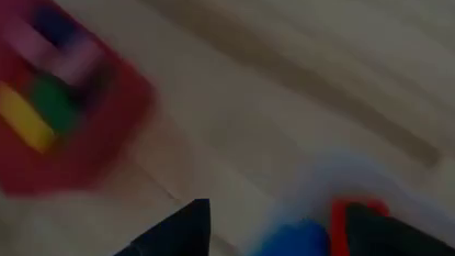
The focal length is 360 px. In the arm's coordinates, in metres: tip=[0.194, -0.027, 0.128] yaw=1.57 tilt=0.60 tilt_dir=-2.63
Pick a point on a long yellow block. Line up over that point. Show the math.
Long yellow block: pixel (11, 106)
Going straight down, the gripper lands at: (330, 210)
Gap right in the image ≈ -0.276 m
Gap up in the image ≈ 0.093 m
Image right, in the arm's axes = (cos(yaw), sin(yaw)) = (cos(1.57), sin(1.57)) = (0.001, 1.000)
Image up, in the arm's axes = (-sin(yaw), cos(yaw)) = (-1.000, 0.001)
Move = gap right × image right + gap up × image up = -0.276 × (0.001, 1.000) + 0.093 × (-1.000, 0.001) = (-0.093, -0.276) m
New position = tip + move = (0.194, -0.027) + (-0.093, -0.276) = (0.101, -0.303) m
Length of the move = √((-0.093)² + (-0.276)²) = 0.291 m
Lined up before moving (within 0.02 m)? 0.291 ≥ 0.02, so no
